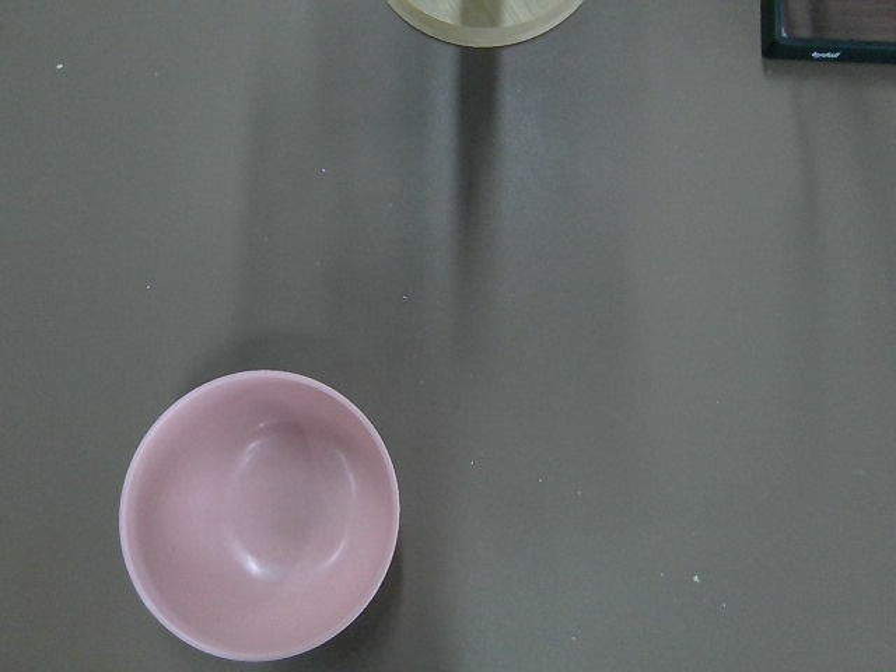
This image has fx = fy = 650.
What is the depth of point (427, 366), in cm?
37.9
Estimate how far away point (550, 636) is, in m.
0.362
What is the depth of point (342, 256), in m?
0.386
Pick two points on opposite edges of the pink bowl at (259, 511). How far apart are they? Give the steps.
True span ≈ 13.8 cm
Opposite edges: (119, 515), (398, 515)
Span in the image = 398 - 119 = 279 px
